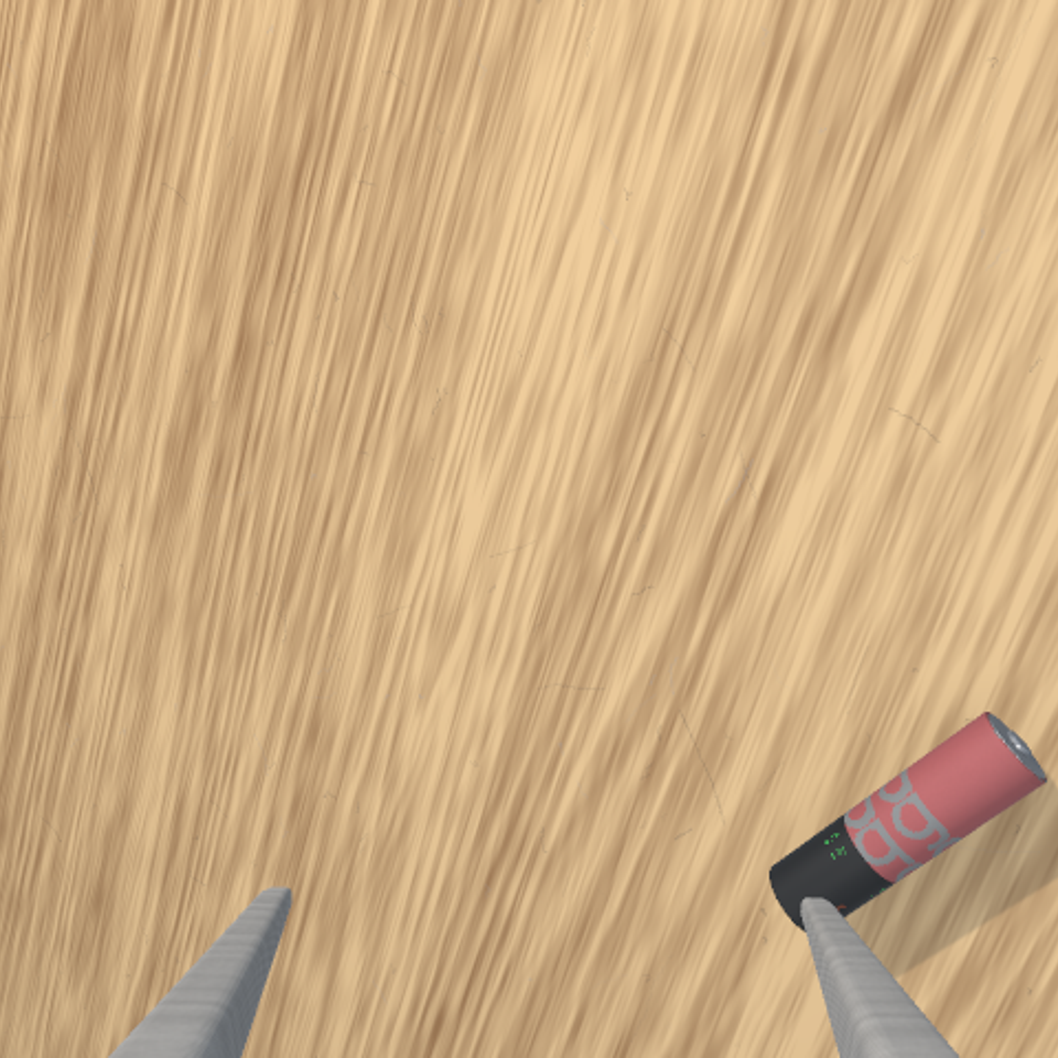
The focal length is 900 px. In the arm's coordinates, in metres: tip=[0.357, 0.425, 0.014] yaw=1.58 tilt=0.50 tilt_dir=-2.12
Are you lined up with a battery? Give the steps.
Battery: pixel (909, 818)
Going straight down, the gripper lands at: (709, 728)
Offset right in the image ≈ 0.050 m
Offset up in the image ≈ -0.006 m
Image right, in the arm's axes = (cos(yaw), sin(yaw)) = (cos(1.58), sin(1.58)) = (-0.009, 1.000)
Image up, in the arm's axes = (-sin(yaw), cos(yaw)) = (-1.000, -0.009)
Move = offset right × image right + offset up × image up = 0.050 × (-0.009, 1.000) + (-0.006) × (-1.000, -0.009) = (0.006, 0.050) m
Target = tip + move = (0.357, 0.425) + (0.006, 0.050) = (0.363, 0.475) m
Distance to move = √(0.006² + 0.050²) = 0.050 m
Lined up (within 0.02 m)? 0.050 ≥ 0.02, so no
